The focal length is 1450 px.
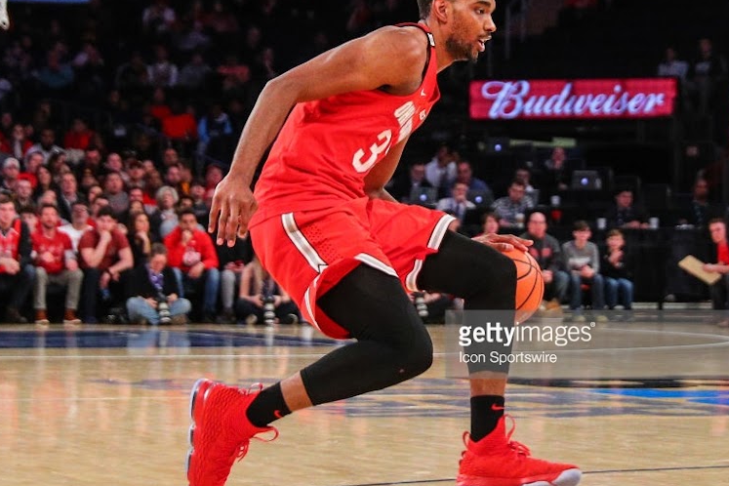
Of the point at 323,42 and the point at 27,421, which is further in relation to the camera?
the point at 323,42

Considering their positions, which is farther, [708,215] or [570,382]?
[708,215]

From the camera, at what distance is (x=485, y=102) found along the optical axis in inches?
867

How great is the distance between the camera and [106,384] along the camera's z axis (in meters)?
8.08

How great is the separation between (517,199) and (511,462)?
43.0 feet

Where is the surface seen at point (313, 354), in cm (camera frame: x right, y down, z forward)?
(-37, 81, 1047)

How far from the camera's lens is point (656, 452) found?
556 centimetres

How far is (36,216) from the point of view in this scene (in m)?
14.8

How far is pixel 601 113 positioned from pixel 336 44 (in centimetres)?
458

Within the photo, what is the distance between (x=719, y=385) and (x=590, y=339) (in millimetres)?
4172

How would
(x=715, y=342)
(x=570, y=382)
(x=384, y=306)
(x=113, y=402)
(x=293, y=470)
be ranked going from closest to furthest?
1. (x=384, y=306)
2. (x=293, y=470)
3. (x=113, y=402)
4. (x=570, y=382)
5. (x=715, y=342)

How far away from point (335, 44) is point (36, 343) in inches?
507

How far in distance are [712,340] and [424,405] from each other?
6186mm

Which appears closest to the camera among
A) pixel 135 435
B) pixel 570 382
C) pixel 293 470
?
pixel 293 470

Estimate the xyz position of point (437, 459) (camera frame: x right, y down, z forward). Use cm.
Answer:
(27, 80, 535)

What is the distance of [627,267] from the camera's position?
17.3 m

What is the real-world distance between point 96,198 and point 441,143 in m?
6.55

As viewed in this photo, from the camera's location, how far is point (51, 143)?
17.6 m

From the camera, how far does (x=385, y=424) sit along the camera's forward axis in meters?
6.36

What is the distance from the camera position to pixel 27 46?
21699mm

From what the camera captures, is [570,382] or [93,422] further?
[570,382]

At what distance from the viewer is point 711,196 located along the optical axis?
19986 millimetres

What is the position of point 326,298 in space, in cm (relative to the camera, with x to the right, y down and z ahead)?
(-11, 16, 430)
